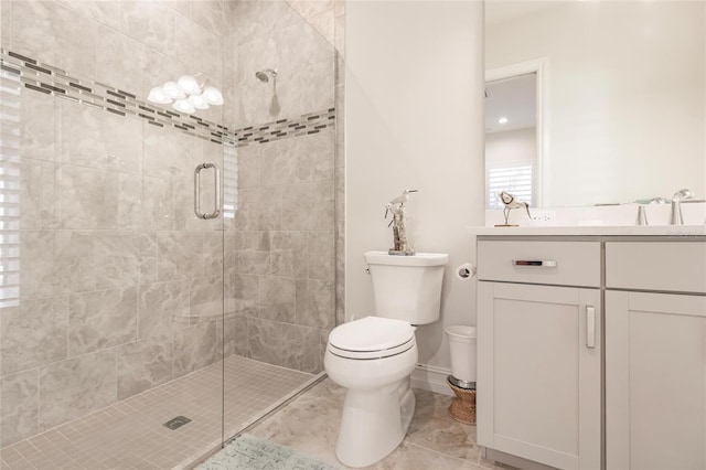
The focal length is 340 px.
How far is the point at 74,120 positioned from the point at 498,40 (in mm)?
2114

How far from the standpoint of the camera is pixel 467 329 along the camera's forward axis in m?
1.76

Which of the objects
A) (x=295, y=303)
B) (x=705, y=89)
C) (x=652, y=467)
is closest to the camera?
(x=652, y=467)

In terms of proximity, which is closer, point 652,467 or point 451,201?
point 652,467

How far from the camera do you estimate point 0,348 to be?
4.58 feet

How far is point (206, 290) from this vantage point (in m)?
2.06

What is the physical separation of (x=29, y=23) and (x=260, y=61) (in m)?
1.02

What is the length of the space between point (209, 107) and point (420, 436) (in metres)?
2.12

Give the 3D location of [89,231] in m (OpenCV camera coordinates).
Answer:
(-1.29, -0.02, 1.69)

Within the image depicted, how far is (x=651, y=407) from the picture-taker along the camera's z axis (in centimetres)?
100

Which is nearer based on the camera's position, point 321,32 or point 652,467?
point 652,467

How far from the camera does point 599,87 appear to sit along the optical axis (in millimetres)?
1572

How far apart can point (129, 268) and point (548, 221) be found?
7.11 ft

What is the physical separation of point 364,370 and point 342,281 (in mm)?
999

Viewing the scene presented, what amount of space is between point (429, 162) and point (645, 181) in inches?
37.9

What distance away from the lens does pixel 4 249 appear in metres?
1.41

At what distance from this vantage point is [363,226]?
2135 millimetres

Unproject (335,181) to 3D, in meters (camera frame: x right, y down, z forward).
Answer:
(-0.11, -0.35, 2.21)

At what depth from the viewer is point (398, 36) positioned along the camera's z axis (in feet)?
6.61

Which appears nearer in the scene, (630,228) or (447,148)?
(630,228)

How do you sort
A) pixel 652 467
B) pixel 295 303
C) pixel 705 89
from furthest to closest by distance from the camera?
pixel 295 303 > pixel 705 89 > pixel 652 467

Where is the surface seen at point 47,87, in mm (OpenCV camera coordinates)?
(-1363, -658, 1534)

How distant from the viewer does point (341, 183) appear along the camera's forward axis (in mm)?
2209
